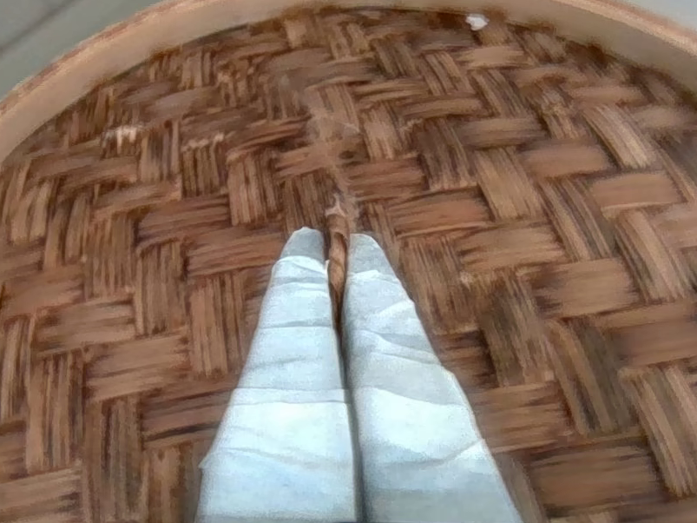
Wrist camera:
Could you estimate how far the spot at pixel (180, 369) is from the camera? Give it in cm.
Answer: 12.5 cm
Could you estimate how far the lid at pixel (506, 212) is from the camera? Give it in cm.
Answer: 15.0 cm
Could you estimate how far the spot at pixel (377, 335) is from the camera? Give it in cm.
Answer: 9.9 cm
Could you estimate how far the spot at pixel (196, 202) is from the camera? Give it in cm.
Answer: 15.3 cm
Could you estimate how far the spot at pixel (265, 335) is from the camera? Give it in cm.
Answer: 9.8 cm
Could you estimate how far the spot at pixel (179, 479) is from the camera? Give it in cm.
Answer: 11.3 cm
